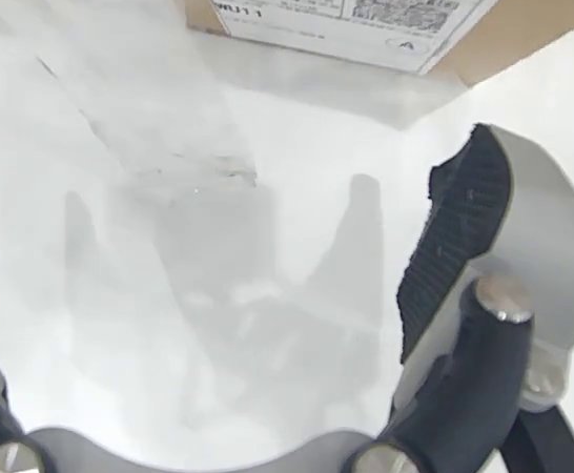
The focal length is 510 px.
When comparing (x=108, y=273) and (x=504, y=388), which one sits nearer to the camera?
(x=504, y=388)

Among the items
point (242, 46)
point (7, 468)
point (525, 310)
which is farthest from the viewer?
point (242, 46)

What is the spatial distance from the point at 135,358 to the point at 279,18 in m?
0.14

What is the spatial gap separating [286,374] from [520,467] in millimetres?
120

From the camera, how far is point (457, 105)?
188mm

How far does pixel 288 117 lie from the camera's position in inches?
7.47

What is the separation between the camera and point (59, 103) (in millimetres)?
194

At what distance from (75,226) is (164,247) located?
39 mm

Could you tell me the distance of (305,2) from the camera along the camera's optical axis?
0.439 feet

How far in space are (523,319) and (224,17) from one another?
0.13 metres

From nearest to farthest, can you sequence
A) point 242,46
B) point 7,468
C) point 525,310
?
point 7,468
point 525,310
point 242,46

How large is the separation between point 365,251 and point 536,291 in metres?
0.11

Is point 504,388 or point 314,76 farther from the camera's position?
point 314,76

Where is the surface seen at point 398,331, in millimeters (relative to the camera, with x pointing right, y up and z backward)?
(38, -35, -196)

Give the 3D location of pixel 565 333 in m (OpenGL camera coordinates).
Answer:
(0.045, -0.016, -0.090)

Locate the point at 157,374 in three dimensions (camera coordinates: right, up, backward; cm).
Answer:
(-5.3, -5.5, -20.2)

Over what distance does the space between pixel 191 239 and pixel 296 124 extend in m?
0.06

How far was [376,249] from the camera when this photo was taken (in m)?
0.19

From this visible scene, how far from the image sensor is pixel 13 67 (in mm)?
194

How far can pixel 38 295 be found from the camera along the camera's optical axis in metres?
0.20

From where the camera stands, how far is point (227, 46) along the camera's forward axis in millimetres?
186

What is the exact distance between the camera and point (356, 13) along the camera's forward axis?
13.4 centimetres
